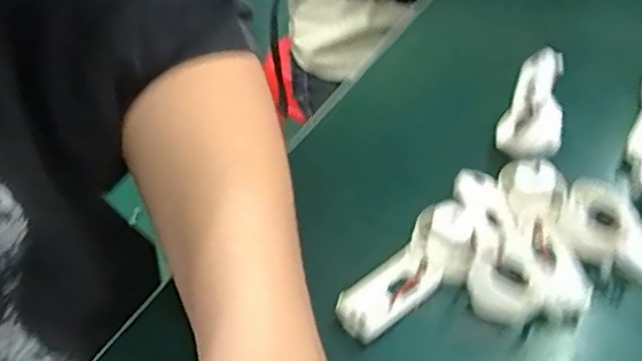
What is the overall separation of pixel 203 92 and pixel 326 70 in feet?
1.59

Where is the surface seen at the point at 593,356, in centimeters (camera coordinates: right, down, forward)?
(15.6, 10.1, 38.2)

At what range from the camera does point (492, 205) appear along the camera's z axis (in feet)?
1.19

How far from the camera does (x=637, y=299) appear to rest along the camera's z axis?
364mm

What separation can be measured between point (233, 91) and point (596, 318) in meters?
0.24

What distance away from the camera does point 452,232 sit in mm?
349

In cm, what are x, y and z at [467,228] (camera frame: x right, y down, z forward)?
(7.6, 2.5, 34.8)

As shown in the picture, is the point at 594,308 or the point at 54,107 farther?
the point at 594,308

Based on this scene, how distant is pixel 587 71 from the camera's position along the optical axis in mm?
613

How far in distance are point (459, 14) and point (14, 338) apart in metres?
0.50

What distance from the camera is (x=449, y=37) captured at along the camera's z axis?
0.65 m

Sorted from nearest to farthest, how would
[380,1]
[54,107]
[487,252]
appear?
[54,107] → [487,252] → [380,1]

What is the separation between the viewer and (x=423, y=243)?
13.97 inches

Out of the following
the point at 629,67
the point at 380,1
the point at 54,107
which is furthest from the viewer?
the point at 380,1

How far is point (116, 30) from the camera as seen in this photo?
0.30 m

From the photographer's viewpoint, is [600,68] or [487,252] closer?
[487,252]

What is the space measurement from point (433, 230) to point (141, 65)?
0.557 feet

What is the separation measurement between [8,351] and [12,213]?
0.08 meters

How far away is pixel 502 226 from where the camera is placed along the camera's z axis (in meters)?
0.35

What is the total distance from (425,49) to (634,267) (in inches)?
14.61

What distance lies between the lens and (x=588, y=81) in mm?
613

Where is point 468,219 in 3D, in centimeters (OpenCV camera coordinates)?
(7.7, 2.0, 35.0)
